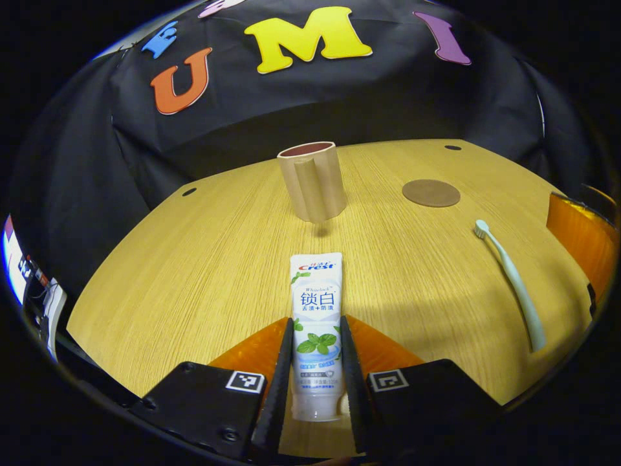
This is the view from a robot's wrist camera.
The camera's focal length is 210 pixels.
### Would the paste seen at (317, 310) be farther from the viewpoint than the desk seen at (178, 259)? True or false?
False.

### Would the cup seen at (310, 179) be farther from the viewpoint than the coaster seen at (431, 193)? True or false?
False.

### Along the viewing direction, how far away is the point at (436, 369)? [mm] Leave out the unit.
57

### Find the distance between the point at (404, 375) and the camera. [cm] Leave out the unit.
5.8

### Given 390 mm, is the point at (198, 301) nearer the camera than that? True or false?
True.

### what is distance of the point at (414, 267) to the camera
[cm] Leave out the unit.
16.2

